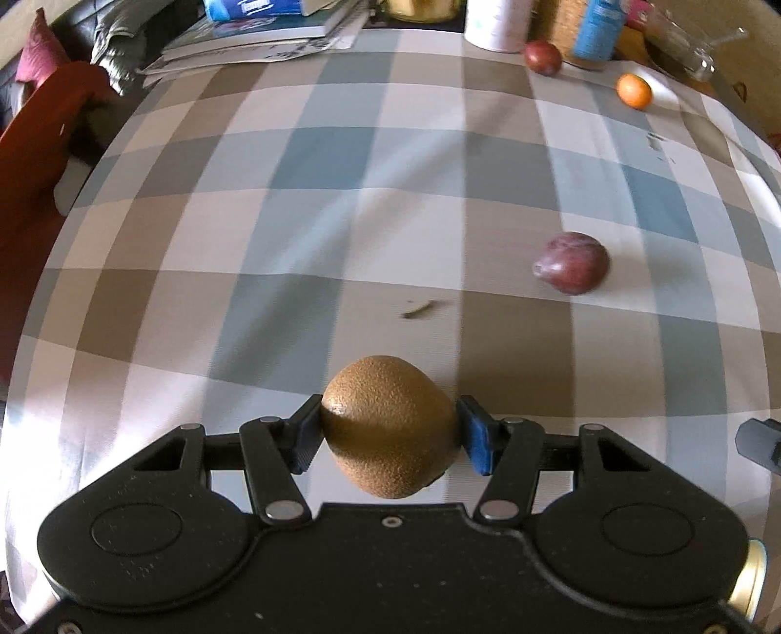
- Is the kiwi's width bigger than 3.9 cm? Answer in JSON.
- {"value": true}
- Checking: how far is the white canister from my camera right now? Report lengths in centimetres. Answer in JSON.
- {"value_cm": 26.0}
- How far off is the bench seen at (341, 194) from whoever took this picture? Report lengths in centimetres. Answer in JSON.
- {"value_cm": 21.9}
